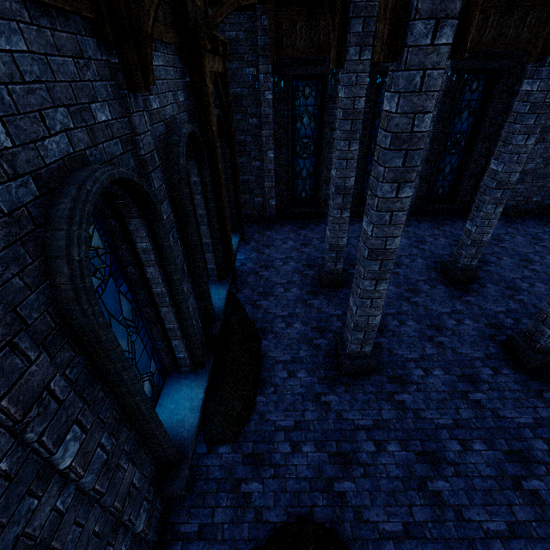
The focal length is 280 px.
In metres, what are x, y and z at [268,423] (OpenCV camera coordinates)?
(-0.12, 2.85, 5.28)

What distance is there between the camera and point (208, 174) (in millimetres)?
6297

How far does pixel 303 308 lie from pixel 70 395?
613 cm

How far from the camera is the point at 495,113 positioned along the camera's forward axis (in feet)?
33.6

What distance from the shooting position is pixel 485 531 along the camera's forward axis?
396 centimetres

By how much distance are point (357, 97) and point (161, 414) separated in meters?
7.21

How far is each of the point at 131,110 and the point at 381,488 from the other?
653 cm

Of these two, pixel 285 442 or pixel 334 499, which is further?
pixel 285 442

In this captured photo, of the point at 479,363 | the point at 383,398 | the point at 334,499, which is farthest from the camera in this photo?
the point at 479,363

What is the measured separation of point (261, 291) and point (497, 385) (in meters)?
6.05

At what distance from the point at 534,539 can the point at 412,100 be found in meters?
6.15

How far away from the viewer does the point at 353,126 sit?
19.7 feet

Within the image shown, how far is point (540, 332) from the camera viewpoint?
569 cm

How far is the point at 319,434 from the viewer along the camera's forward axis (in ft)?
16.7

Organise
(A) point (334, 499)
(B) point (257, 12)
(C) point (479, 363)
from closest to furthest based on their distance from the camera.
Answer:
(A) point (334, 499), (C) point (479, 363), (B) point (257, 12)

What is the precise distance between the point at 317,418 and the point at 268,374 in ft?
4.58

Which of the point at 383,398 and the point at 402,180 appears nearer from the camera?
the point at 402,180

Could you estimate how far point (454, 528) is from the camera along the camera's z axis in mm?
3996

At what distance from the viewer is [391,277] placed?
895cm

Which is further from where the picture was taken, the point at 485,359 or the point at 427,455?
the point at 485,359

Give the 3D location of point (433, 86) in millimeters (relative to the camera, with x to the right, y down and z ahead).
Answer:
(1778, -2115, 3084)

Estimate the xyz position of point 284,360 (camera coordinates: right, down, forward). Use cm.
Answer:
(23, 200, 644)

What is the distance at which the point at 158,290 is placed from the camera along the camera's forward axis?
426 cm
